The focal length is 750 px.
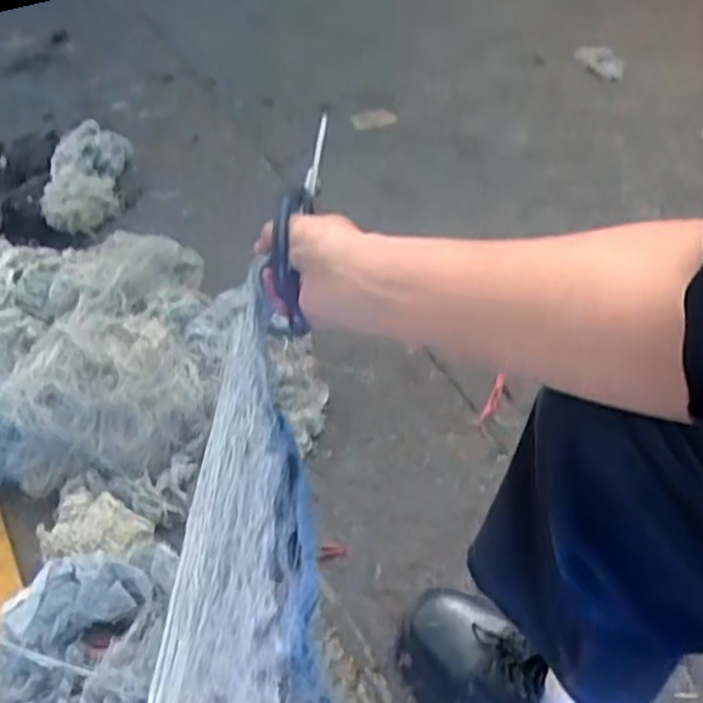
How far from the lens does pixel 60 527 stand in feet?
2.849

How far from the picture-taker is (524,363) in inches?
15.48

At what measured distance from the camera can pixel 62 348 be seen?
3.012 ft

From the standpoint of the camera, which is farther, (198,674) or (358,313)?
(358,313)

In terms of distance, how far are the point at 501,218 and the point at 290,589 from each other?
38.11 inches

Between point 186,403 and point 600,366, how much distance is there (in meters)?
0.673

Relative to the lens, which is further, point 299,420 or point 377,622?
point 299,420

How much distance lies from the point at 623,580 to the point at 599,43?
110.3cm

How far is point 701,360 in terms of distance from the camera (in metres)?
0.315

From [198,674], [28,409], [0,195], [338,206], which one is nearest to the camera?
[198,674]

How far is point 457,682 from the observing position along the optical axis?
0.746m

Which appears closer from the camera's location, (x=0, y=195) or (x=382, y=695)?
(x=382, y=695)

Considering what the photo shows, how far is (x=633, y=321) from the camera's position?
0.355 m

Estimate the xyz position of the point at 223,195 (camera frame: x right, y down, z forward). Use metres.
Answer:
(-0.255, -0.311, 1.501)

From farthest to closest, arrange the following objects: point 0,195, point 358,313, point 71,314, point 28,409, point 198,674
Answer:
point 0,195
point 71,314
point 28,409
point 358,313
point 198,674

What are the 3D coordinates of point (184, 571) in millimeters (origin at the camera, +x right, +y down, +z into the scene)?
(-81, 106, 364)

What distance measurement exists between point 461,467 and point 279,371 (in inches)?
10.41

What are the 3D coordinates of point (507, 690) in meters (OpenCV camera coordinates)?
(0.139, 0.301, 0.671)

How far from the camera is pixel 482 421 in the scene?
0.946m

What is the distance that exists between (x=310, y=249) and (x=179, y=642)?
239mm

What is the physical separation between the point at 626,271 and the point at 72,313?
78.4cm

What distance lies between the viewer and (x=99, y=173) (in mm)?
1374

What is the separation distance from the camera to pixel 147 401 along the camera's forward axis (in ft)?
3.004
